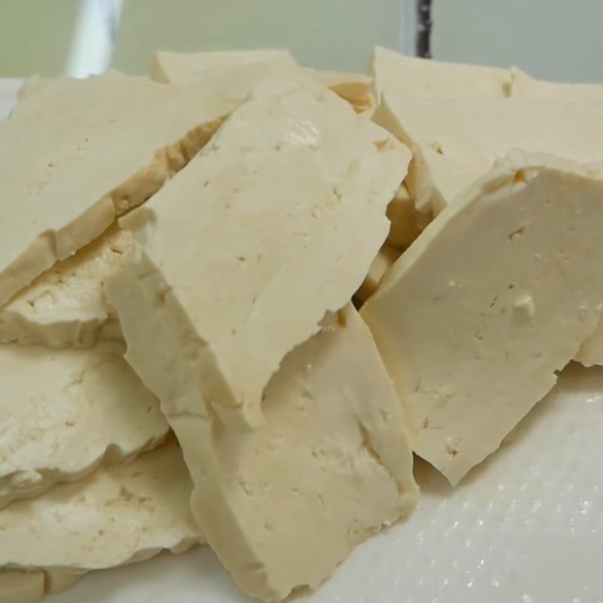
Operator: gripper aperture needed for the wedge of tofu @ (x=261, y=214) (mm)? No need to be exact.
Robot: approx. 46 millimeters
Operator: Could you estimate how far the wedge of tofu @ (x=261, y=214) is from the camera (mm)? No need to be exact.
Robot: approx. 259 millimeters
